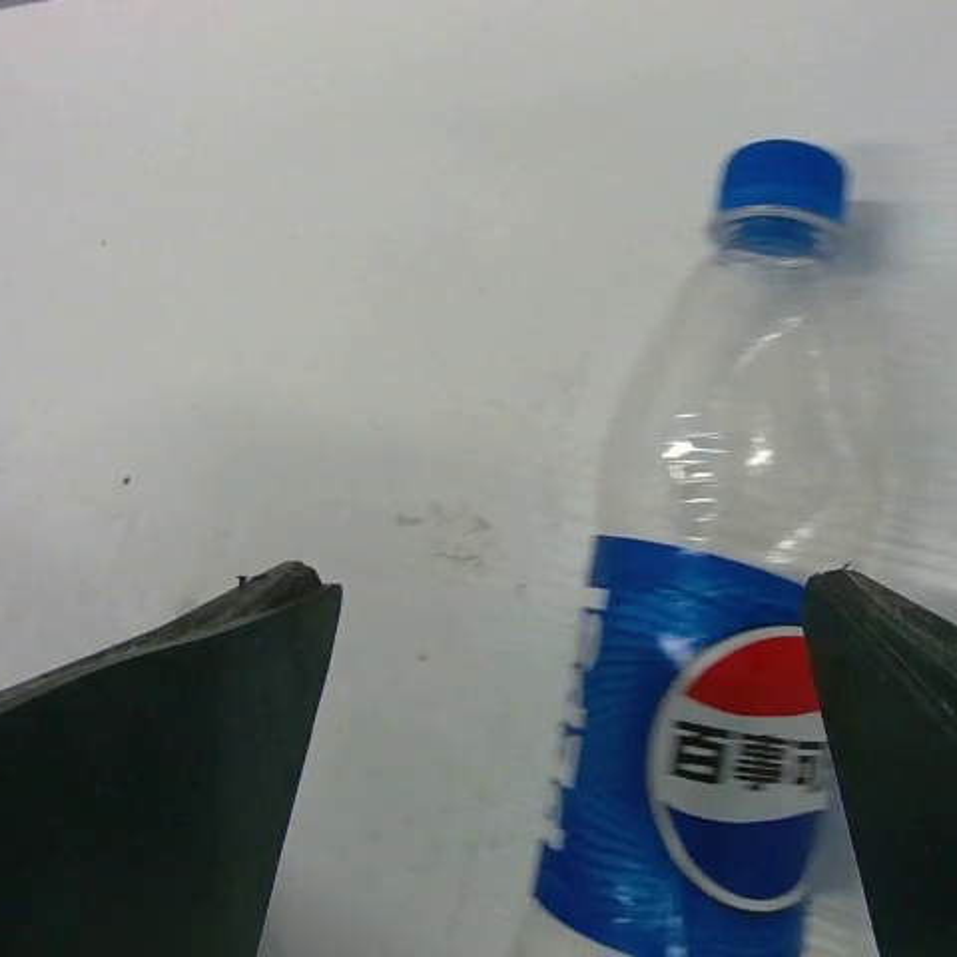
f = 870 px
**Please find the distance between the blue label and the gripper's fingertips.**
4.4 centimetres

